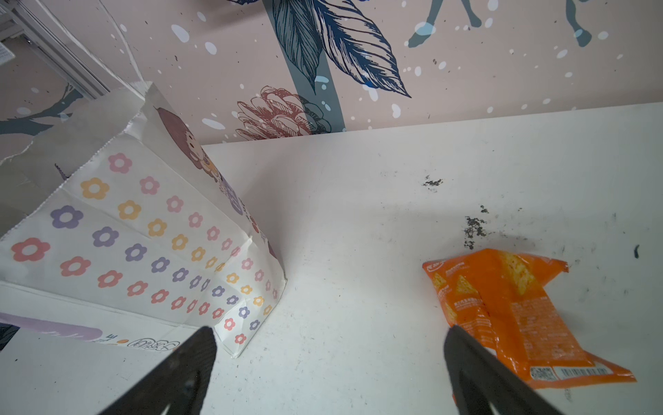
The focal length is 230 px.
### Suppose a robot must pull the orange packet at pixel 517,312, not push it, so it lines up with the image centre. Which side of the orange packet at pixel 517,312 should the gripper hold, right or left?
A: right B: left
B

### If a spotlight crossed the photo starting at the right edge, would it light the bag at pixel 144,234 before or after lighting the centre?
A: before B: after
B

### Suppose the bag at pixel 144,234 gets nudged to the right in the picture; would it end up more centred?
A: no B: yes
B

### Is the strip of image to the left of the orange packet at pixel 517,312 wider than the strip to its right?
A: no B: yes
B

